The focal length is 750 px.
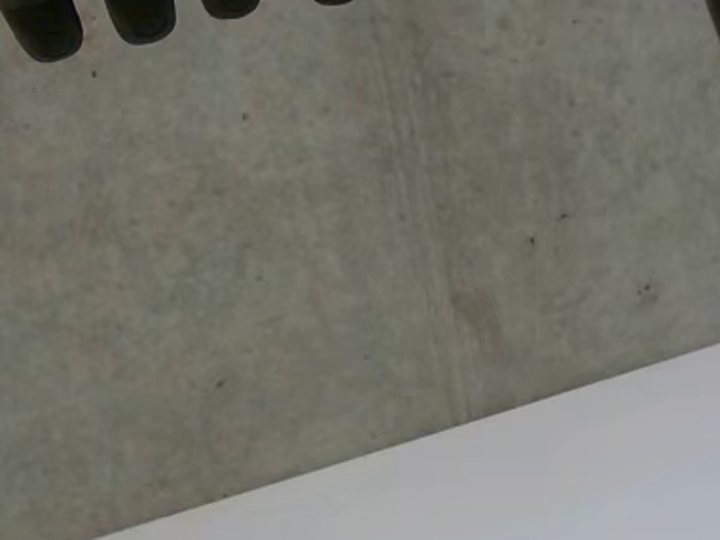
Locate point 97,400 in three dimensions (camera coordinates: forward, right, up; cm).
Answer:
(62.5, -21.9, -10.9)

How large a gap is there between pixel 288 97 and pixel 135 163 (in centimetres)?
13.9

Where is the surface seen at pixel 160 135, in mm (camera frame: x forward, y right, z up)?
(609, -164, 111)

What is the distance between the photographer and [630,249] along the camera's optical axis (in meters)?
0.72

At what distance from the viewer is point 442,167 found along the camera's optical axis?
66.9cm

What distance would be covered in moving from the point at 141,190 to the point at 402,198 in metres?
0.22

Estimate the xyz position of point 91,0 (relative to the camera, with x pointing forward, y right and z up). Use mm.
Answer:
(583, -212, 214)

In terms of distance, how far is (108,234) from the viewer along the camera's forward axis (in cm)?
60.9

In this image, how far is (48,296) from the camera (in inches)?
23.82

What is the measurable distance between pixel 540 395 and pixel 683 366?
14.4cm

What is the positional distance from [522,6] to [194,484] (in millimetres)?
516

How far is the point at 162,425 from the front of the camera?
640 millimetres

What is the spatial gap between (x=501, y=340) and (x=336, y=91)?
10.88 inches

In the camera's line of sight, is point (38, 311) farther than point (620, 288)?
No

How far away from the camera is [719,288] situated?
0.76 meters

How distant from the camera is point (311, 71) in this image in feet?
2.07

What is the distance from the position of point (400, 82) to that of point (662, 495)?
1.287 ft

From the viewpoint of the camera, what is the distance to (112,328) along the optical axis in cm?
62.0

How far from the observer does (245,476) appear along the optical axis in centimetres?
66.2

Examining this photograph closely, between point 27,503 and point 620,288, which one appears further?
point 620,288

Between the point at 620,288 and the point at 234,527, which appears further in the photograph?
the point at 620,288
